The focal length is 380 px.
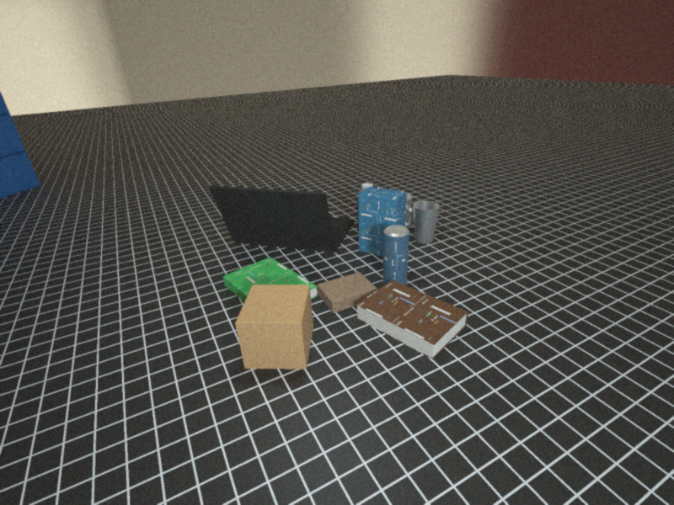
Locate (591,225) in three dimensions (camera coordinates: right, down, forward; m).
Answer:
(0.719, -0.075, 1.081)

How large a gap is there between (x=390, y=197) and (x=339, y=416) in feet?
1.700

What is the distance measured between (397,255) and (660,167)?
141.4 cm

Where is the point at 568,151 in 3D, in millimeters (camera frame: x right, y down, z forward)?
(1086, -477, 1794)

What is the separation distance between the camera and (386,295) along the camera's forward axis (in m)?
0.766

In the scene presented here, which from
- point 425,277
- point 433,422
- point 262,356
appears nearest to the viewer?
point 433,422

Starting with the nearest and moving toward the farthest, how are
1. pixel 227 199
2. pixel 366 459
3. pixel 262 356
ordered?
pixel 366 459 < pixel 262 356 < pixel 227 199

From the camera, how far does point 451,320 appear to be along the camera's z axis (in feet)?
2.265

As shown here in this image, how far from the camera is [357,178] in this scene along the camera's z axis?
155.7cm

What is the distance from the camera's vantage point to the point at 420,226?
100.6 centimetres

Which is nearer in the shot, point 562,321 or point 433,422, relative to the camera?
point 433,422

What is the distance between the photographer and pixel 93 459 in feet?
1.694

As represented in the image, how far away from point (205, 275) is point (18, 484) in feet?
1.672

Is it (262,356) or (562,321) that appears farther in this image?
(562,321)

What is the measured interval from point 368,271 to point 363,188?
25.9cm

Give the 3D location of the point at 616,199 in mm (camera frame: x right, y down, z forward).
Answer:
(908, -171, 1242)

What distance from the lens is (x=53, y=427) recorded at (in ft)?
1.847

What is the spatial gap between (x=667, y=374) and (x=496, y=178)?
100.8 cm

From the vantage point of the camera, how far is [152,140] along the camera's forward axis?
7.994ft

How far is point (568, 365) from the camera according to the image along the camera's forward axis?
2.056 feet

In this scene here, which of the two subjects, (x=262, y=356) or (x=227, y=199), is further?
(x=227, y=199)

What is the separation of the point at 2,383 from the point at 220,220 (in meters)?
0.694

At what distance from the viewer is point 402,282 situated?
0.837m
